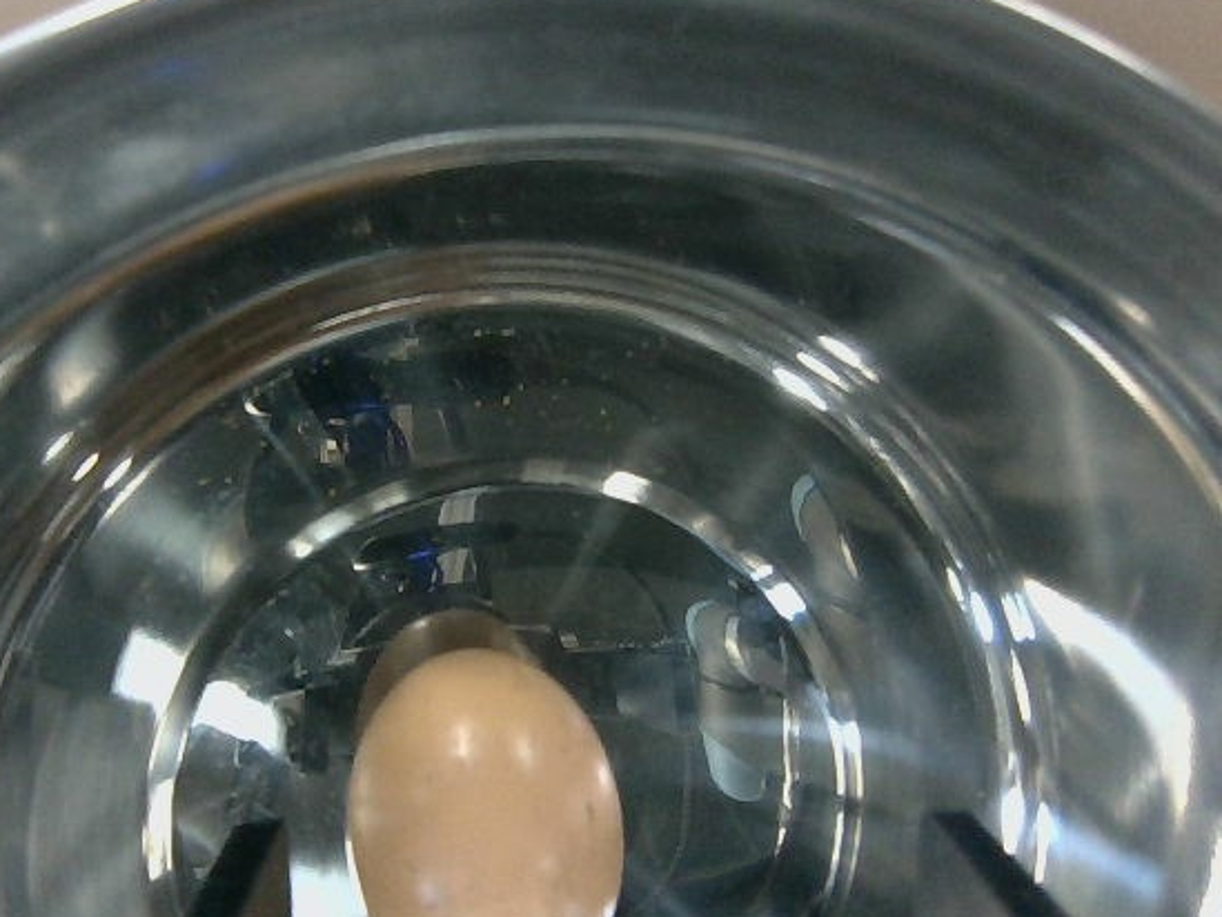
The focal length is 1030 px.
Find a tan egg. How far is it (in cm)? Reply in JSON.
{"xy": [481, 802], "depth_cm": 14.9}
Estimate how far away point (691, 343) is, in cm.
17.5
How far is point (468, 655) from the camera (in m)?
0.163
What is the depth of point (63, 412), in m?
0.137
